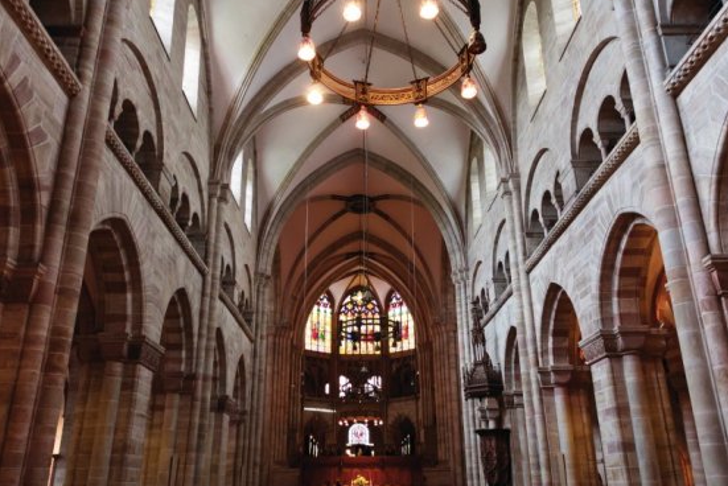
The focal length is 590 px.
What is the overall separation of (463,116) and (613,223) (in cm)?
969

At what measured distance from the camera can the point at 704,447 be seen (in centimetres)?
814

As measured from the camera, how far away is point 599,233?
12610mm

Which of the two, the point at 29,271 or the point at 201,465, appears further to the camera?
the point at 201,465

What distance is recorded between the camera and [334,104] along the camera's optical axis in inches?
962

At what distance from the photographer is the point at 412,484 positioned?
112 feet

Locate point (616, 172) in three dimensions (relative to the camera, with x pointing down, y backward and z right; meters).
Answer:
(-1.36, -11.86, 4.95)

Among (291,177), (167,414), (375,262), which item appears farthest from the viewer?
(375,262)

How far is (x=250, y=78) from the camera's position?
19148 millimetres

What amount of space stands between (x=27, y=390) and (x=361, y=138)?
20929 millimetres

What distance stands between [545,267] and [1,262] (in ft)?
42.3

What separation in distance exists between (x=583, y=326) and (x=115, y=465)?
1059 cm

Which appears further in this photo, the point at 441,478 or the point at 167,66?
the point at 441,478

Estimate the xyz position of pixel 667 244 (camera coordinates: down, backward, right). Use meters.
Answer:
(0.05, -9.20, 4.67)

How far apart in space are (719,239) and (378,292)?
38.7 m

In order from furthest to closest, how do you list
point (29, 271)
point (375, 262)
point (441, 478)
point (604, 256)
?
point (375, 262) > point (441, 478) > point (604, 256) > point (29, 271)

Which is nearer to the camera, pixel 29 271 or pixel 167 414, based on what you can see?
pixel 29 271

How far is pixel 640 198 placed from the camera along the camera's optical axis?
10.8 meters

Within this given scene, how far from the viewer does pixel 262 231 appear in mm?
26646

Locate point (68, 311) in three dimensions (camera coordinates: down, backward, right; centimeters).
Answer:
(102, -876, -440)

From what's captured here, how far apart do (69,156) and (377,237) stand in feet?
92.5

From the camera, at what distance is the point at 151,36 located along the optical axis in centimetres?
1348

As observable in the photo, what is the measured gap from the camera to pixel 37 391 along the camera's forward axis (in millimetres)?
8158
